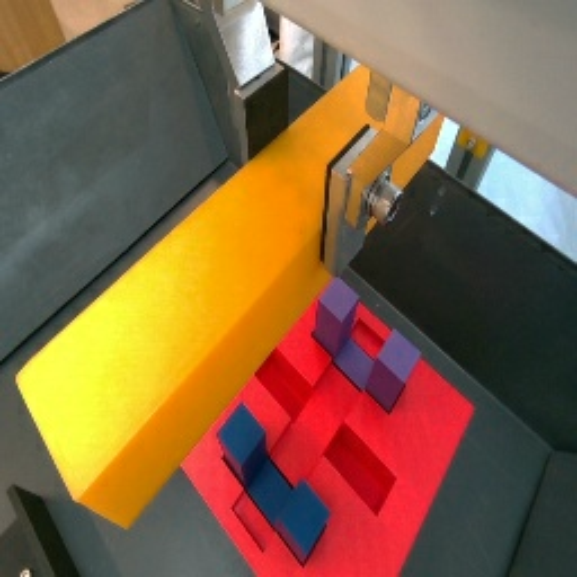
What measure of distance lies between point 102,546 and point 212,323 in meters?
0.349

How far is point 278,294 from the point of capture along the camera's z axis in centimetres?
12.1

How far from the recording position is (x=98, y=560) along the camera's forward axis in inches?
13.67

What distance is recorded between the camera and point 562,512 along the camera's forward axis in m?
0.342

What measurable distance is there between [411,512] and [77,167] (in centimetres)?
50.5

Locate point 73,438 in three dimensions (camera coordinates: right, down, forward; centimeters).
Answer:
(-5.4, 2.9, 9.1)

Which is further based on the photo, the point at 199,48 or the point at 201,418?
the point at 199,48

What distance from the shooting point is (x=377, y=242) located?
0.439m

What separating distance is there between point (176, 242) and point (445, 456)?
1.047 feet

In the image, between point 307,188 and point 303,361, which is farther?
point 303,361

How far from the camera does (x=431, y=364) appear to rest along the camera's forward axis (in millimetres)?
437

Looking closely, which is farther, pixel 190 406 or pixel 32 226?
pixel 32 226

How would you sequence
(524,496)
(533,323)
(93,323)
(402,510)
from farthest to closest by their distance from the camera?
(524,496)
(533,323)
(402,510)
(93,323)

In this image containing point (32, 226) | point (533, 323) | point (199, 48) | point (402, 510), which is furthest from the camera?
point (199, 48)

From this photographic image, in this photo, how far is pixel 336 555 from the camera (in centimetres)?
30.2

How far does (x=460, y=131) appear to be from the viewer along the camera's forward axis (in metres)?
0.388

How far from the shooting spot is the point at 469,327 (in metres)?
0.399

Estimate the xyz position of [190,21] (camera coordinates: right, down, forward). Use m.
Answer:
(-0.134, -0.294, 0.511)

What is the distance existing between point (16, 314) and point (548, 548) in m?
0.619

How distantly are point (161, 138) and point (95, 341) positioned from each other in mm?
482

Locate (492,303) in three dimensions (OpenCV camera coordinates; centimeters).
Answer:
(21.9, 1.2, 36.4)

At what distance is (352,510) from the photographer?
0.317 metres

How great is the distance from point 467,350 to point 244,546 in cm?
29.8
